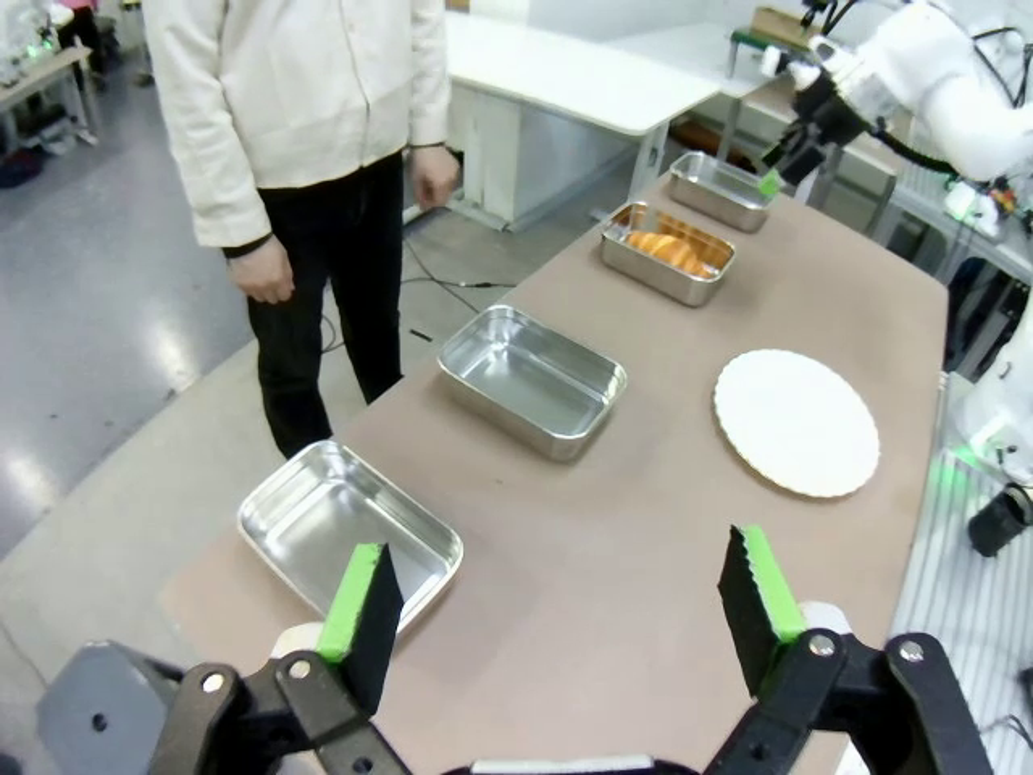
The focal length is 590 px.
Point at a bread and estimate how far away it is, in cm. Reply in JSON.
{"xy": [669, 249], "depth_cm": 80.4}
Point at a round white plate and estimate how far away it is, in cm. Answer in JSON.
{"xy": [794, 418], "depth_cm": 65.8}
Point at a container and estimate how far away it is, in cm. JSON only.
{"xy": [536, 383], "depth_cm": 66.6}
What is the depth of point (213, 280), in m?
2.11
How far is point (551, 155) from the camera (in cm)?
234.6
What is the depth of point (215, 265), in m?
2.17
